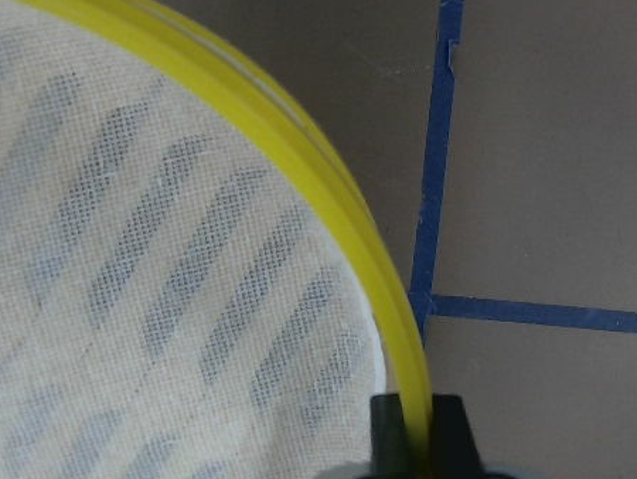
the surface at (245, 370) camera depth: 17.7 centimetres.
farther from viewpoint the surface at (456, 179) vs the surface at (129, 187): The surface at (456, 179).
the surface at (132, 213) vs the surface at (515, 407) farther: The surface at (515, 407).
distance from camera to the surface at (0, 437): 18.1 centimetres.
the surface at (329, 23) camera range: 28.2 centimetres.
